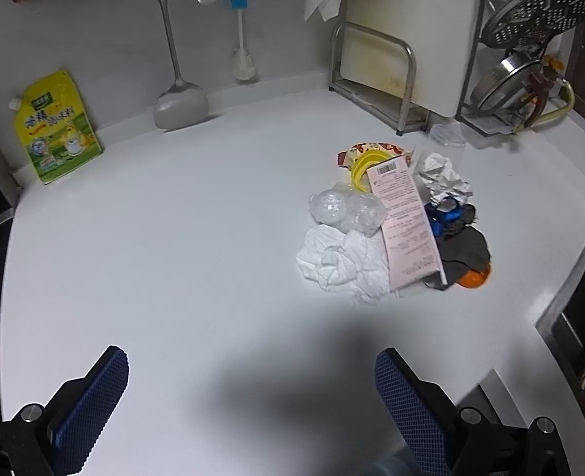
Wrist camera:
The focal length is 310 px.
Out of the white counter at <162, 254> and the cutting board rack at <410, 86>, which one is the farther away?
The cutting board rack
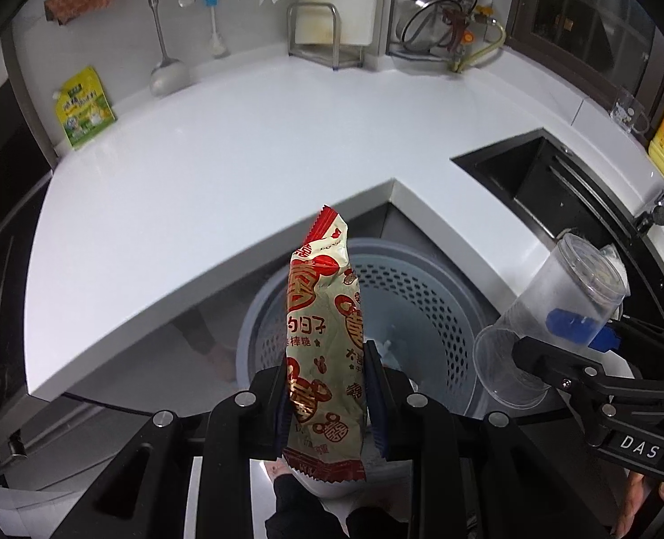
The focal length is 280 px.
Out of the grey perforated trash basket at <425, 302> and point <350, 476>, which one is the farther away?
The grey perforated trash basket at <425, 302>
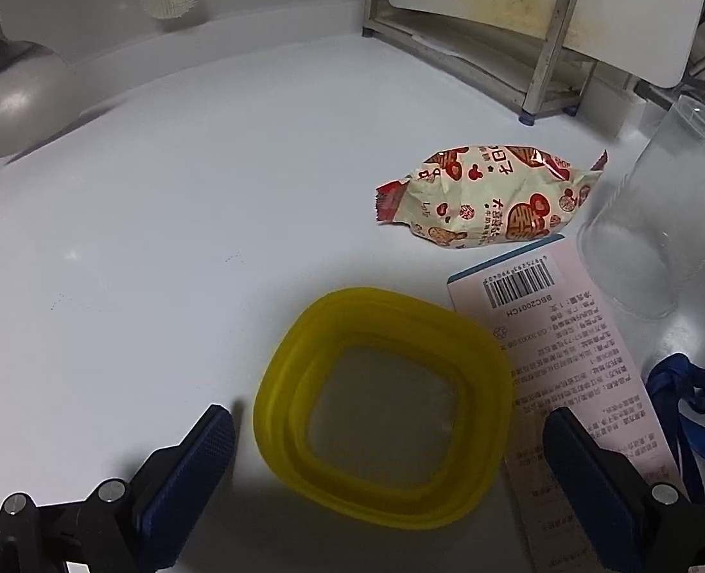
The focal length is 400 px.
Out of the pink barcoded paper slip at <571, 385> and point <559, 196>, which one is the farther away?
Point <559, 196>
